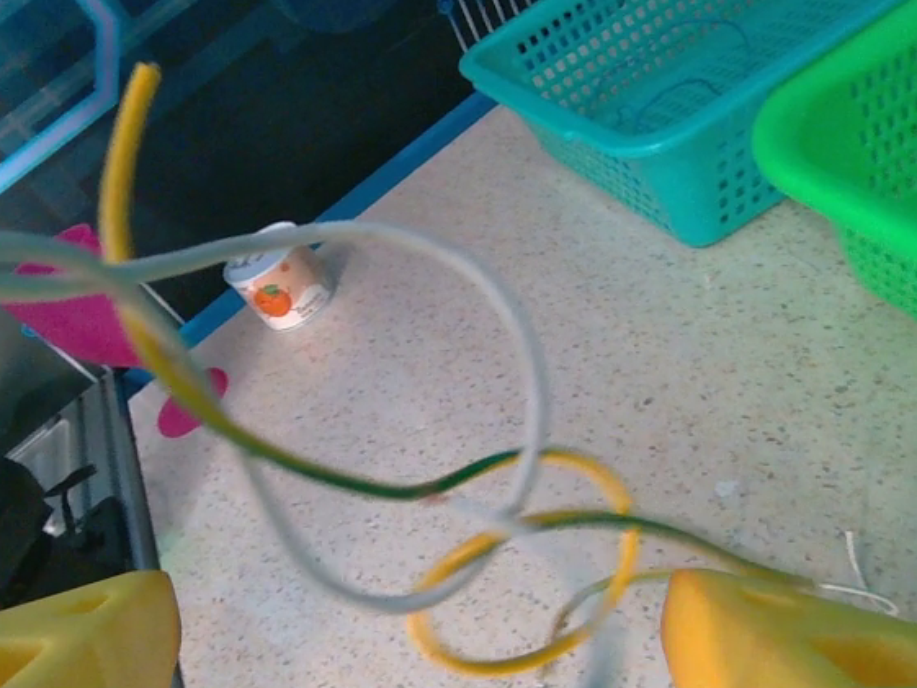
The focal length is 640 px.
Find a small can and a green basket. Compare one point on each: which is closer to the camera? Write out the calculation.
Small can: at (285, 286), depth ≈ 52.6 cm
Green basket: at (840, 134), depth ≈ 29.7 cm
Compare the depths: 29.7 < 52.6
Answer: green basket
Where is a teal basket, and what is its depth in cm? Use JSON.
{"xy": [641, 72], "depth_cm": 52.0}
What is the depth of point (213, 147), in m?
0.630
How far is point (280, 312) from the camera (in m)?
0.541
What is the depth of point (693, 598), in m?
0.084
